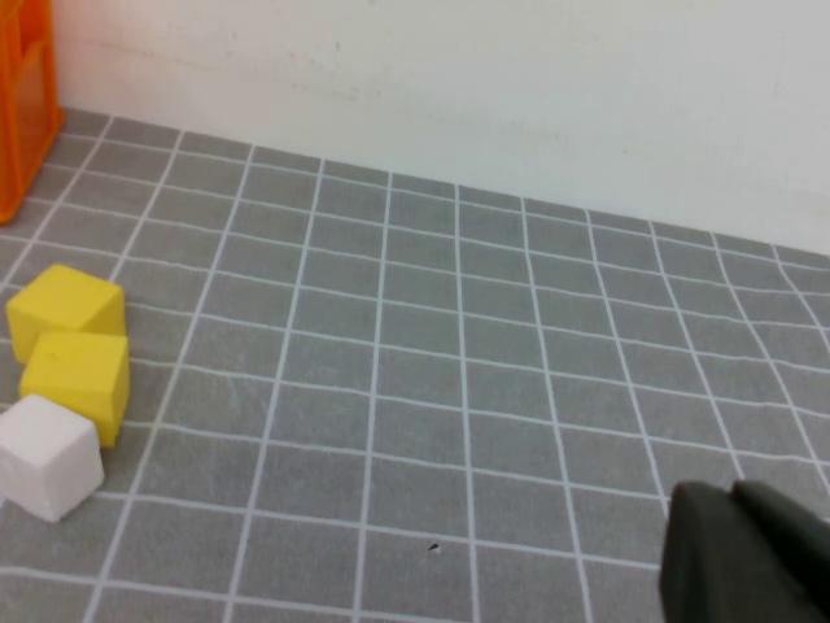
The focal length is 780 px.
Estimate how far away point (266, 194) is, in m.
0.555
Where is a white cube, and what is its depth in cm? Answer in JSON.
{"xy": [44, 456], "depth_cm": 30.1}
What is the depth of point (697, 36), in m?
0.566
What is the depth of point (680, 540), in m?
0.111
